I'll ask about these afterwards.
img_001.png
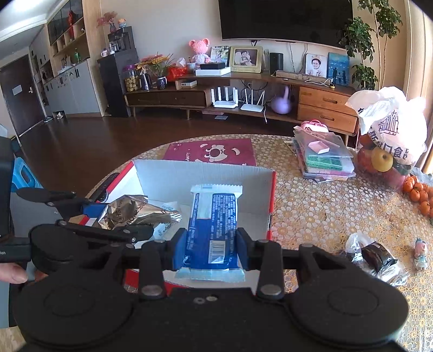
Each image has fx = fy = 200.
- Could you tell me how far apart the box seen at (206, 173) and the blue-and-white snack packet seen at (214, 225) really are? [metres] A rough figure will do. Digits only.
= 0.22
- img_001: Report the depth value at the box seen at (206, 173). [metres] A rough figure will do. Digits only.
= 0.36
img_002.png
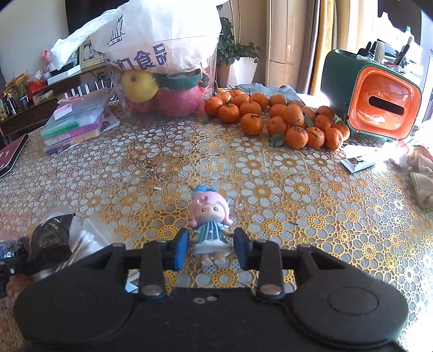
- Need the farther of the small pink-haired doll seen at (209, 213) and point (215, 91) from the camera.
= point (215, 91)
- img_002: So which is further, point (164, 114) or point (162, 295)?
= point (164, 114)
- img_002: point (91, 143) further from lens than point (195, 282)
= yes
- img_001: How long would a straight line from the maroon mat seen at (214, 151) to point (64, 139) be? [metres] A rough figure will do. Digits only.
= 2.89
